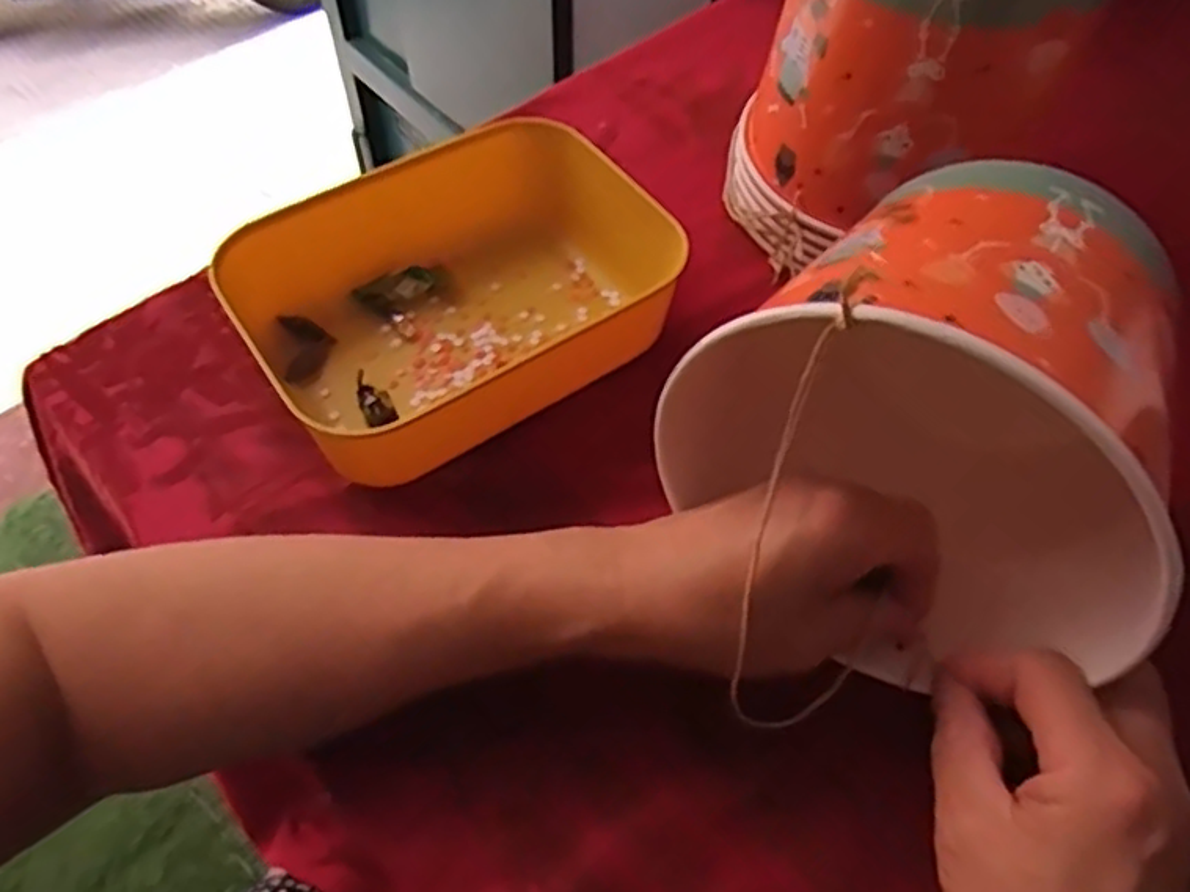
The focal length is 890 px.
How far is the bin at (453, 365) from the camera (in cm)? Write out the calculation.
Endpoints: (270, 386), (636, 185)
Real size ~ 19.5 cm
Size in pixels = sqrt((636 - 270)**2 + (386 - 185)**2) = 418 px
Depth = focal length * real size / size in pixels = 890 * 19.5 / 418 = 41.5 cm
